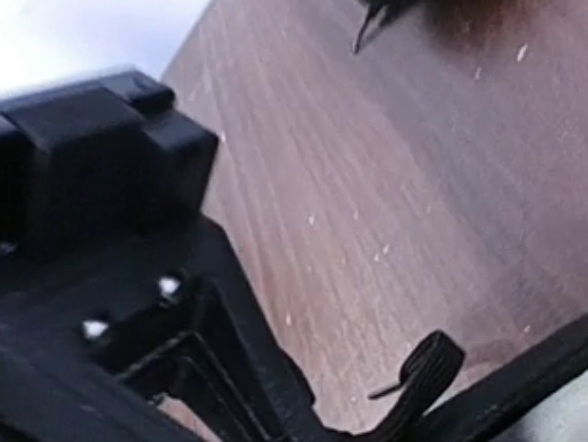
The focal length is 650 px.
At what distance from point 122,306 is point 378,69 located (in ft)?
0.70

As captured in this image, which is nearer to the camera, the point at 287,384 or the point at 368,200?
the point at 287,384

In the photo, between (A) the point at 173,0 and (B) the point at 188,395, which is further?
(A) the point at 173,0

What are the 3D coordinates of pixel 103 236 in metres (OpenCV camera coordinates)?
(-0.041, 0.003, 0.134)

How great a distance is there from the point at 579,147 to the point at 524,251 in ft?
0.13

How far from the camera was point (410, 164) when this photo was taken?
0.855ft

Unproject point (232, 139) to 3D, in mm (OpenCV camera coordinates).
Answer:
(-39, -52, 411)

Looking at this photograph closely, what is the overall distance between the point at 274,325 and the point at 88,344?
0.19 metres

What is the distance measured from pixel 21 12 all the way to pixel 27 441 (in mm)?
567

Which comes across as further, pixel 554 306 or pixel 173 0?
pixel 173 0

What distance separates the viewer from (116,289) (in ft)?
0.41

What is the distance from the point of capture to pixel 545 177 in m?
0.20

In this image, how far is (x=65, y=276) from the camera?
0.12m

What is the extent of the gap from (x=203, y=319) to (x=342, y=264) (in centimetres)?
13.6

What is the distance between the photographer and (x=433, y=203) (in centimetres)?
24.2

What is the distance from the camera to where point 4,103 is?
11.4cm

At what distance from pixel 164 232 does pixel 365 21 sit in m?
0.21

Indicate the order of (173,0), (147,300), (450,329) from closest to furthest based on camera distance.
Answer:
(147,300), (450,329), (173,0)

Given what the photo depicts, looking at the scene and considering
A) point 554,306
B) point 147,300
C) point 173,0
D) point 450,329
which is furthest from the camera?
point 173,0

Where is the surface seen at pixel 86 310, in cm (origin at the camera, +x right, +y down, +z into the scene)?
(-4.0, 1.7, 11.9)

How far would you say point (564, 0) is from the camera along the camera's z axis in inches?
8.59

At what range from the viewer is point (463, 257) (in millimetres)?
220

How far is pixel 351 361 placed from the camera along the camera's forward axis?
250 millimetres
